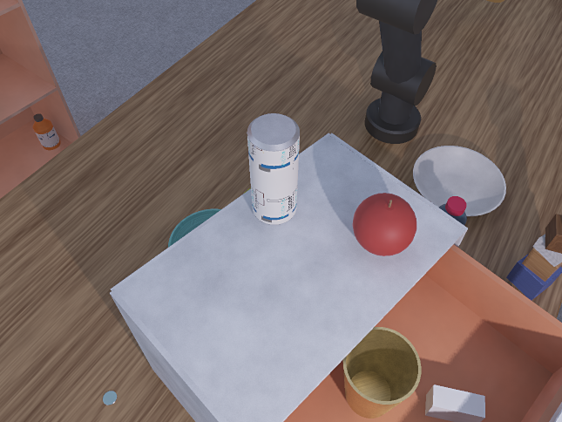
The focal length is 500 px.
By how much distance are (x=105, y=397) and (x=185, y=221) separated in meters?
0.28

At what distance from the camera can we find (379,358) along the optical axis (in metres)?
0.57

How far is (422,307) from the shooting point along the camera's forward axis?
0.65 m

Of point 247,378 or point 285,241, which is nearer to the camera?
point 247,378

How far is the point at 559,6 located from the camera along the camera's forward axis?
130.5 cm

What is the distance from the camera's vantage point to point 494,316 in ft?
2.04

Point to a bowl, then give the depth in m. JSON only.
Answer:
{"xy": [459, 179], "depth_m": 0.937}

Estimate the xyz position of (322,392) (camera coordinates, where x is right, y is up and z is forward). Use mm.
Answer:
(49, -210, 588)

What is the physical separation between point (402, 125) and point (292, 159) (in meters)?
0.53

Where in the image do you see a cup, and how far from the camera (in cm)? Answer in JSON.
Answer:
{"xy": [380, 372], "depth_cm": 59.3}

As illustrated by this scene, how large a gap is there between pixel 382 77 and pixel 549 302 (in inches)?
18.64

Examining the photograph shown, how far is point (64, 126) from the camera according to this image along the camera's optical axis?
190.0 cm

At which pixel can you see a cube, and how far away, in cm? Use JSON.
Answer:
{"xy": [559, 239], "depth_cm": 68.5}

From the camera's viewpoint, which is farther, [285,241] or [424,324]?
[424,324]

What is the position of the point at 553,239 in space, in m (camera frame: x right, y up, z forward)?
(0.381, -0.039, 0.689)

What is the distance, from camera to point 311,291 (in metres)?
0.54

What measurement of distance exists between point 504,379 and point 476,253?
287 mm

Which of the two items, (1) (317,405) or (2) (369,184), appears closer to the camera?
(1) (317,405)

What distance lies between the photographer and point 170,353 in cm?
50.3

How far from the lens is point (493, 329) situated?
0.63m
